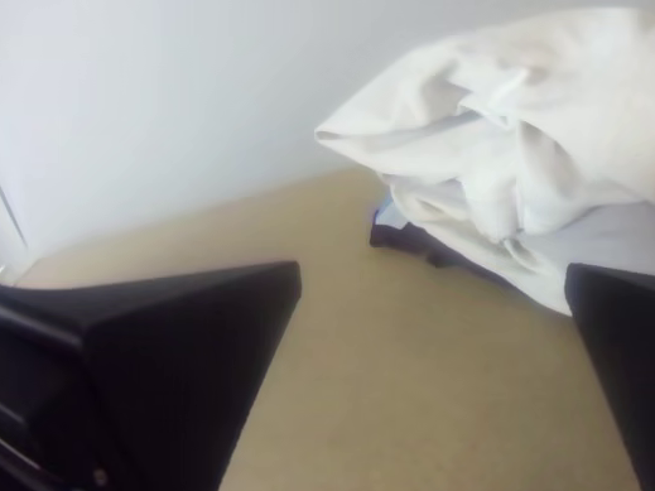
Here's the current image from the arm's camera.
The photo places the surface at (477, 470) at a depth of 0.18m.
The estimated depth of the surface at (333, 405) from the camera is 0.25m.
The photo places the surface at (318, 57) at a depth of 0.66m.
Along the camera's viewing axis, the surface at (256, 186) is 0.81m out.
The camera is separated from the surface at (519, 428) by 0.19m.
